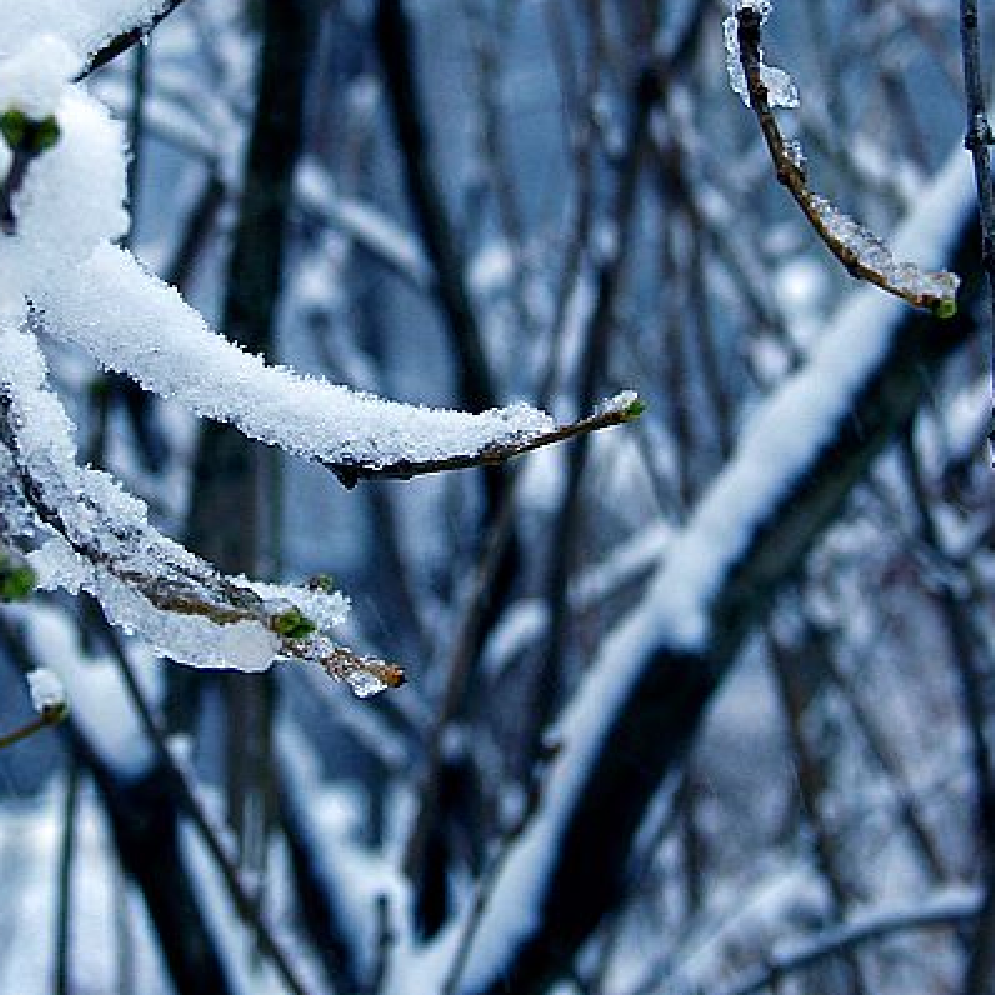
**Estimate depth: the thin twig located at (823,211). Answer in inches. Round it. Leave out the unit.**
21

**Can you estimate how long the thin twig located at (823,211) is, in inches? Round it. Leave out the unit.**
3

